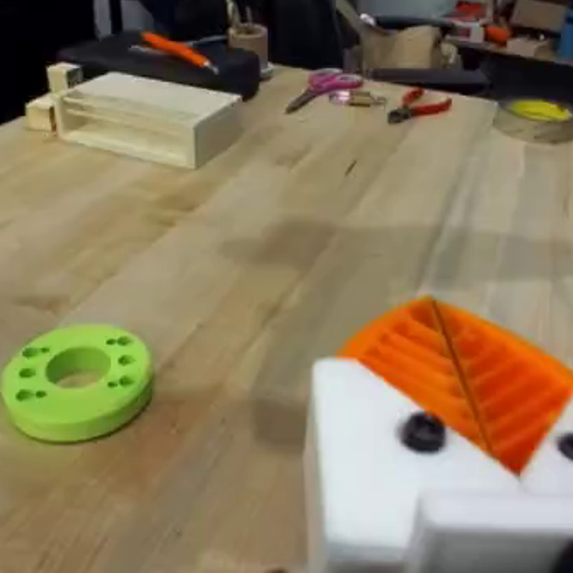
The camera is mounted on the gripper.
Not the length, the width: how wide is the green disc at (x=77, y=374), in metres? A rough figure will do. approx. 0.09 m
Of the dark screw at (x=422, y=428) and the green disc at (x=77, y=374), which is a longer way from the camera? the green disc
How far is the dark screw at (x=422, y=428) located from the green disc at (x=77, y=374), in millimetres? approx. 323 mm
